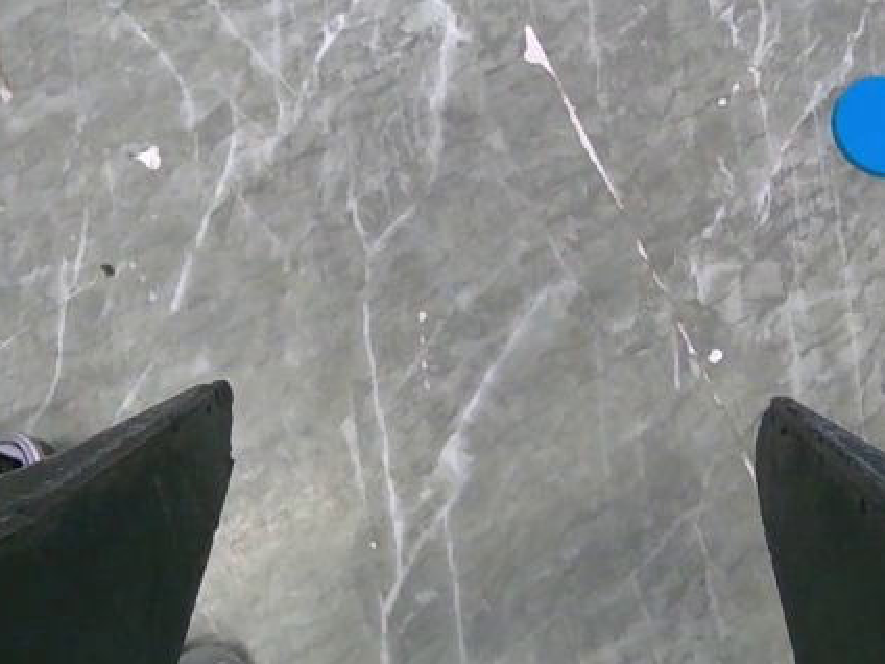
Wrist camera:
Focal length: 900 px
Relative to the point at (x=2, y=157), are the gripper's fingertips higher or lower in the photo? In the photo, the gripper's fingertips appear lower than the point at (x=2, y=157).
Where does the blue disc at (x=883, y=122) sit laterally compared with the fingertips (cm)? Probably 17.3 cm to the right.
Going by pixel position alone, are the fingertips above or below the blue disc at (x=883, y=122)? In the shot, the fingertips are below the blue disc at (x=883, y=122).
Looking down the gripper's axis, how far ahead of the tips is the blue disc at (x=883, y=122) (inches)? Approx. 10.2 in.
